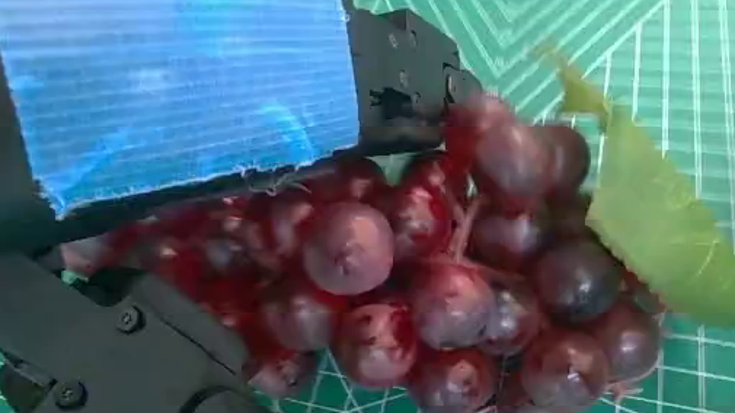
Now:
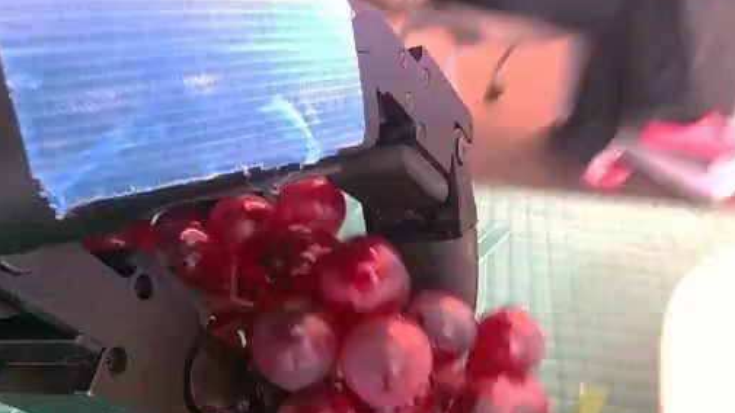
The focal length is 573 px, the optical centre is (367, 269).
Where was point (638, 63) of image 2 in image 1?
out of view
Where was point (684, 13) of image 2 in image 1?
out of view
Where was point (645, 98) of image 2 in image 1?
out of view
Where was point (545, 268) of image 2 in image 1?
[720, 31]
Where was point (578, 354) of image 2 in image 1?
out of view
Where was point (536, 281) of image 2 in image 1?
[707, 49]
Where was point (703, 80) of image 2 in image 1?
out of view
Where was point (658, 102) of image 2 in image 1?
out of view
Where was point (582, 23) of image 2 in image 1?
out of view
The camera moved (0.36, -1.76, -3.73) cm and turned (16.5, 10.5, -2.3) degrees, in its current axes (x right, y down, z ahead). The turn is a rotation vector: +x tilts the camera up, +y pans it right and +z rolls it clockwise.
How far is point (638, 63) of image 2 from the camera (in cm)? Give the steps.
Match in image 1: out of view, so can't triangulate
Depth ≈ 150.9 cm
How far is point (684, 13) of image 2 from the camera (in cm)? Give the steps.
Match in image 1: out of view, so can't triangulate
Depth ≈ 139.6 cm
